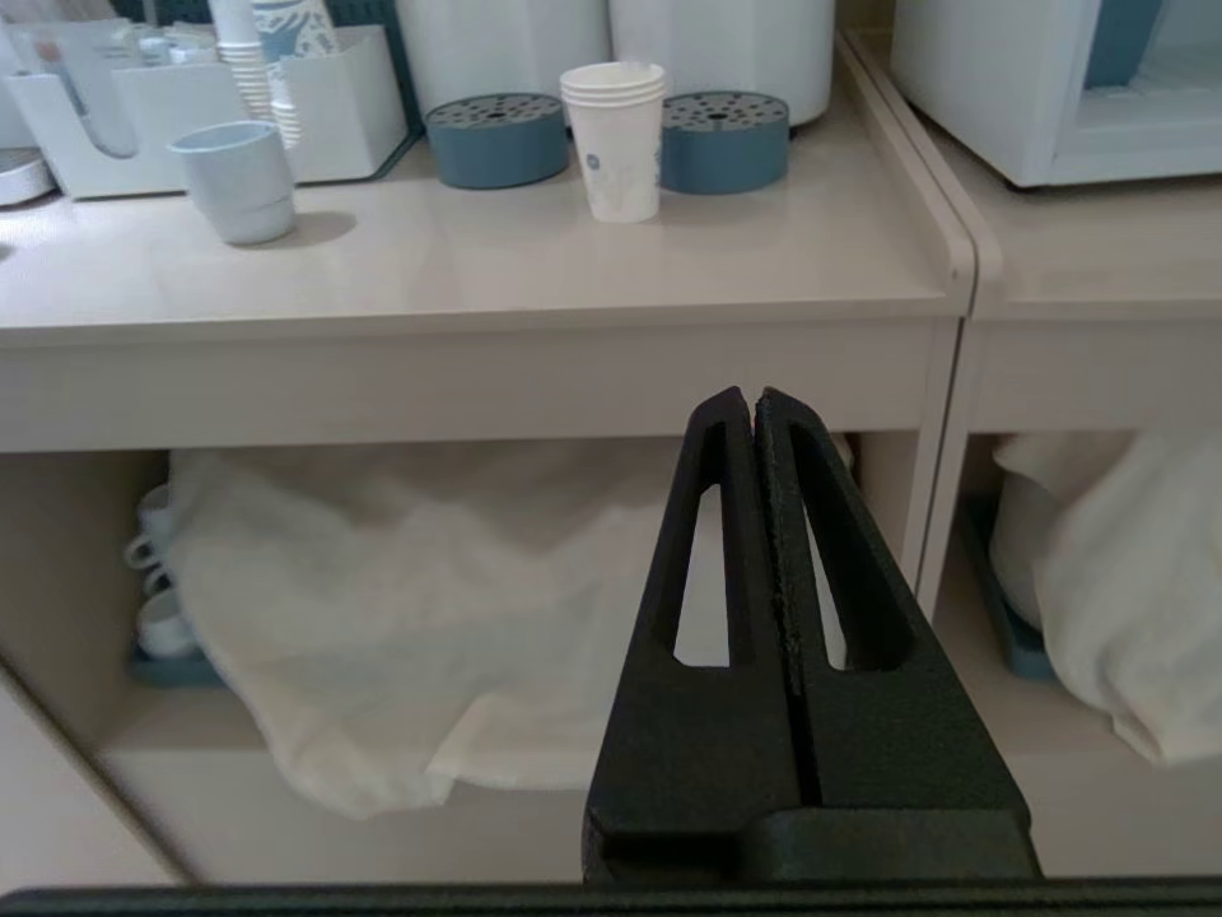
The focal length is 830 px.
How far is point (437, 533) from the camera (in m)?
0.802
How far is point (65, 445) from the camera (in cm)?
60.3
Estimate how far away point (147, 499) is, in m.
0.904
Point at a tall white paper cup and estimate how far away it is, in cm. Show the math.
Location: (610, 91)
Endpoints: (614, 64), (614, 222)
Apparent size = 222 - 64 = 158 px
Actual size ≈ 11.2 cm
Depth = focal length * actual size / apparent size = 830 * 11.2 / 158 = 58.8 cm
